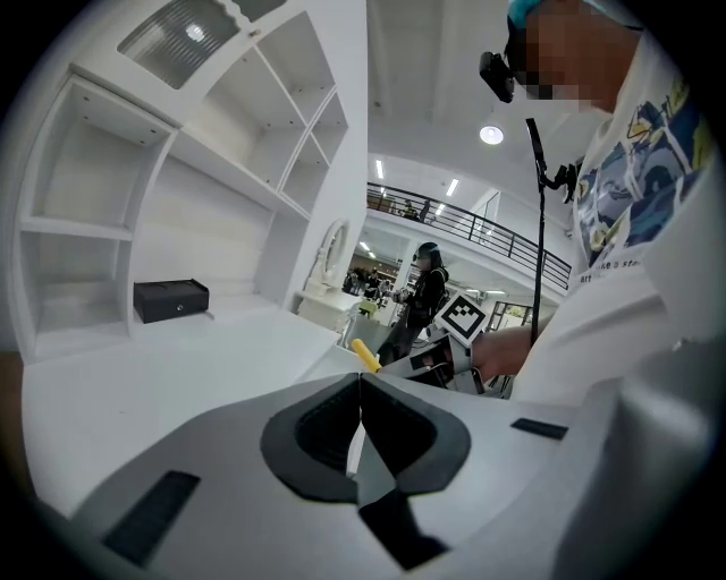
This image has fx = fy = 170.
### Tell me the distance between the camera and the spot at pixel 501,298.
It's 5.16 m away.

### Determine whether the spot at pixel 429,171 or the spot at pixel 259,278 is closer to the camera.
That's the spot at pixel 259,278.

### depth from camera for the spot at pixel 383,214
About 4.01 m.

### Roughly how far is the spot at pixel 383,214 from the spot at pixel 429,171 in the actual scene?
The distance is about 2.12 m.

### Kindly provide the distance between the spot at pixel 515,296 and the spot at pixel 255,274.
approx 7.36 m

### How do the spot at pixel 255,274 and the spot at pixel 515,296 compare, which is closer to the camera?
That would be the spot at pixel 255,274.

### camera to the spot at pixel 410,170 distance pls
Looks like 4.29 m.

